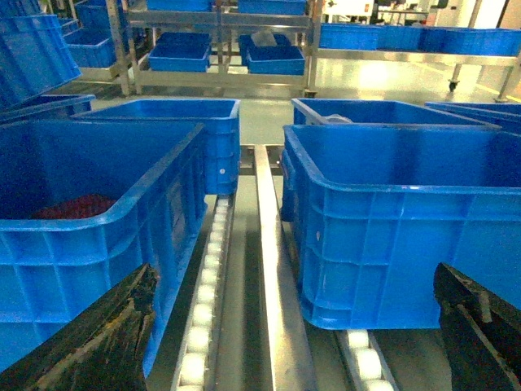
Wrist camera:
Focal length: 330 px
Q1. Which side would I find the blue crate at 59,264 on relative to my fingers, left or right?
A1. Left

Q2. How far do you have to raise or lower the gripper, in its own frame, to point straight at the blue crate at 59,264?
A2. Down: 0.074 meters

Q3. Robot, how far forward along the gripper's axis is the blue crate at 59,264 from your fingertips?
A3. ~0.092 meters

